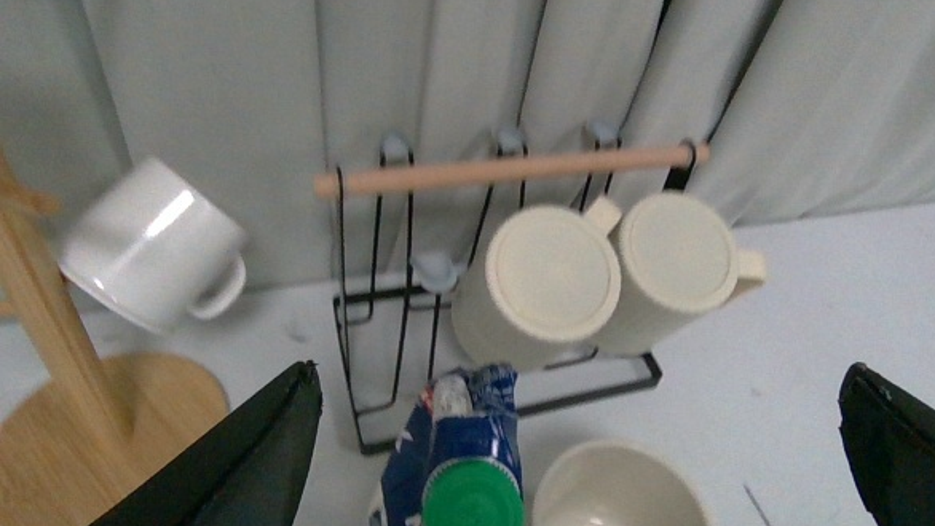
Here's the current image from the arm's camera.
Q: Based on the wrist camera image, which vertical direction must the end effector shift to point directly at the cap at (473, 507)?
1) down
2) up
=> 1) down
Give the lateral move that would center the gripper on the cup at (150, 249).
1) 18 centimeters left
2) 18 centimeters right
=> 1) 18 centimeters left
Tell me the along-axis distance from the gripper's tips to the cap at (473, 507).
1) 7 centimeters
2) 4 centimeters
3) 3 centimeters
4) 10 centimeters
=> 2) 4 centimeters
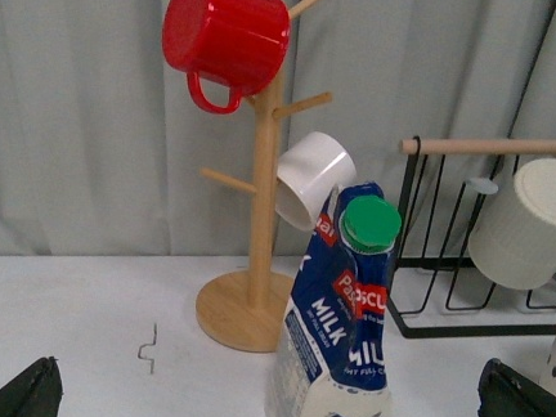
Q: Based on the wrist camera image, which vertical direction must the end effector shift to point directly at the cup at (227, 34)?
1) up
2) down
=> 1) up
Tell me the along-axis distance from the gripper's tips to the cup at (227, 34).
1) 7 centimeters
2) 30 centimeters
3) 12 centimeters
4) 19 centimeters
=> 2) 30 centimeters
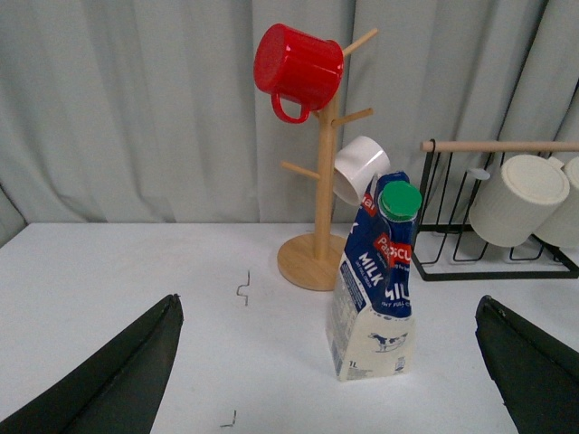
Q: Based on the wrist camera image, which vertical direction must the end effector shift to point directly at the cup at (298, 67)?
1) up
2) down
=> 1) up
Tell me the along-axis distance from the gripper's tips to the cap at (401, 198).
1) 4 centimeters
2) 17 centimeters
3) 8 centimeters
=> 2) 17 centimeters
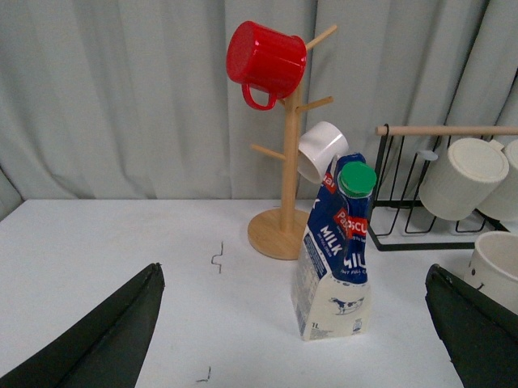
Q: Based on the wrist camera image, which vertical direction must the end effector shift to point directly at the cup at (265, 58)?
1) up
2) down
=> 1) up
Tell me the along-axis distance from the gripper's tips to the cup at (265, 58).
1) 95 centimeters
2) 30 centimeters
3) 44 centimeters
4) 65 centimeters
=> 2) 30 centimeters
